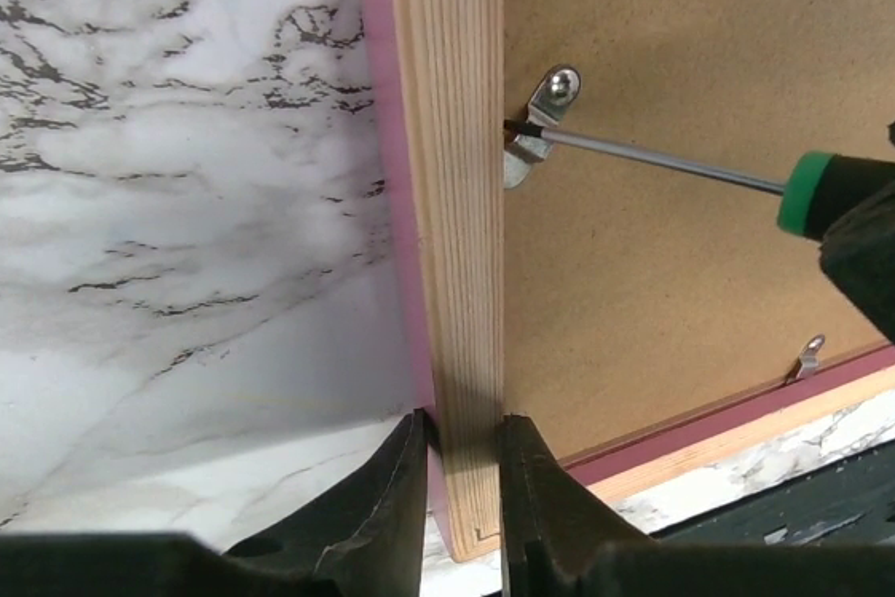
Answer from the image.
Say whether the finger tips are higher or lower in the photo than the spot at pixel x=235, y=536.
higher
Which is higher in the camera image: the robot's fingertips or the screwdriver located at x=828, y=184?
the screwdriver located at x=828, y=184
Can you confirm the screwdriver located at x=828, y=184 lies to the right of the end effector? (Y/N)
Y
